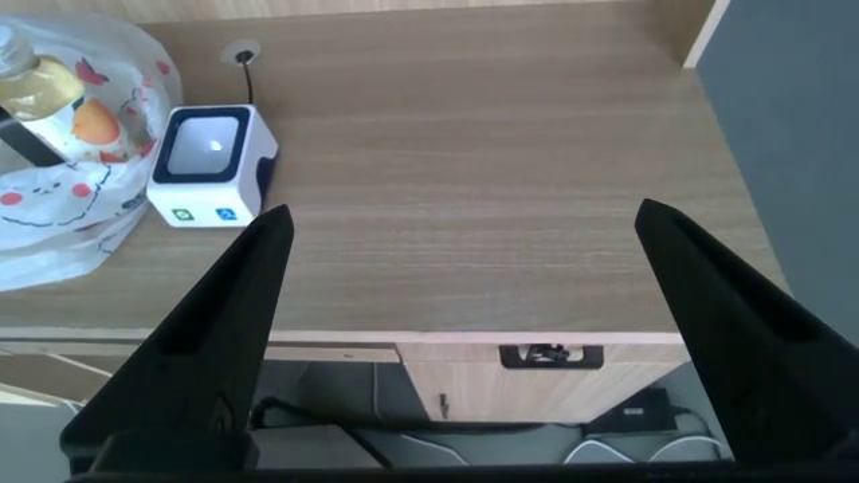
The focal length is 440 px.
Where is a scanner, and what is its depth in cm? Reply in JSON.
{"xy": [208, 153], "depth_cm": 42.9}
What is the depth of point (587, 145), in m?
0.480
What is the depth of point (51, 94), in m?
0.377
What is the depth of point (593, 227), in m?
0.426
